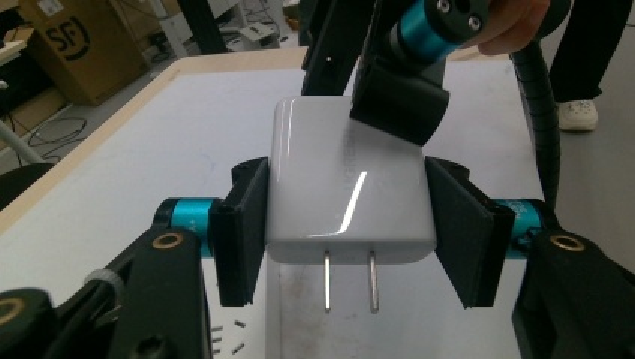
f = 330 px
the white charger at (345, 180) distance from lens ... 0.096 m
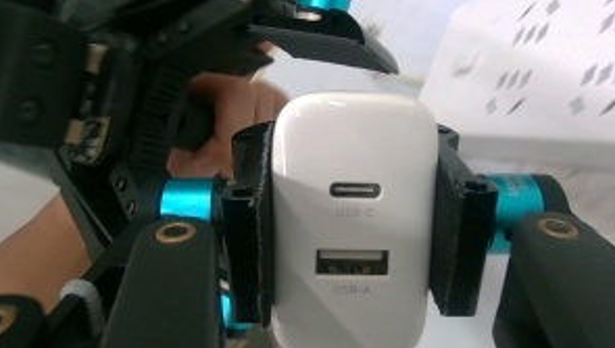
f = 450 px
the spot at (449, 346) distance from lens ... 0.223 m
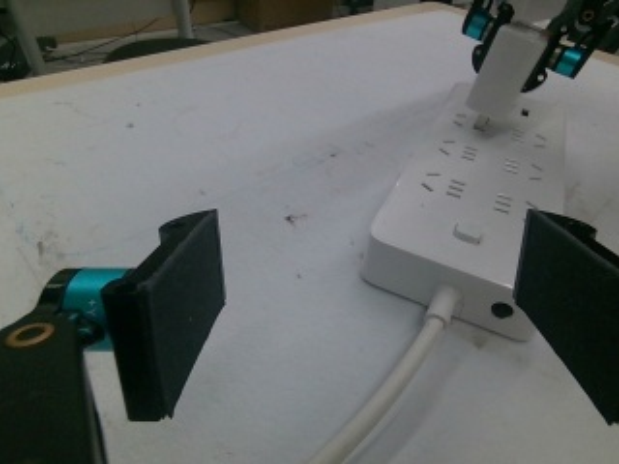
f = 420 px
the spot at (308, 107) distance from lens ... 0.349 m
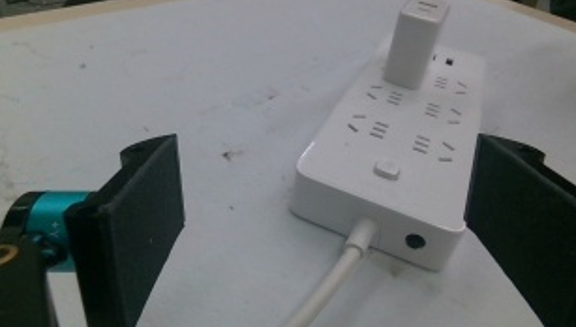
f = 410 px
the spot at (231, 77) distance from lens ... 0.325 m
